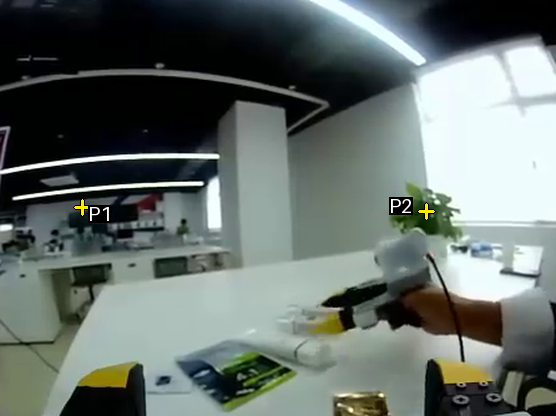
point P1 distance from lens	4782 mm
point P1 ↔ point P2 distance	6282 mm
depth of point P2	1065 mm
